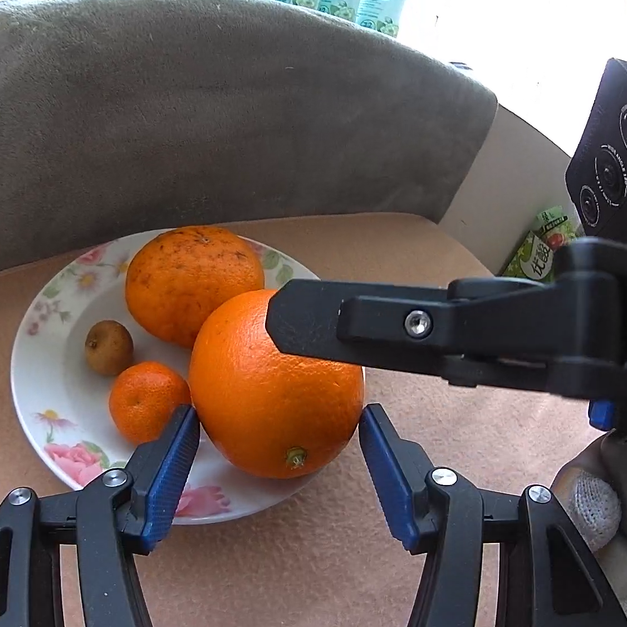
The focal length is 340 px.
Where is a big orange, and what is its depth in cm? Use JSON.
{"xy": [278, 413], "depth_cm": 9.5}
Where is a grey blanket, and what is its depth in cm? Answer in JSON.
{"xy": [80, 119], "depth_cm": 13.6}
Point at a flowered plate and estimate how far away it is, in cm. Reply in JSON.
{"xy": [58, 395], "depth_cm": 13.3}
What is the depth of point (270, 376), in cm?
9.7
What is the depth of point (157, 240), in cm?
15.8
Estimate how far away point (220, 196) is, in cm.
23.2
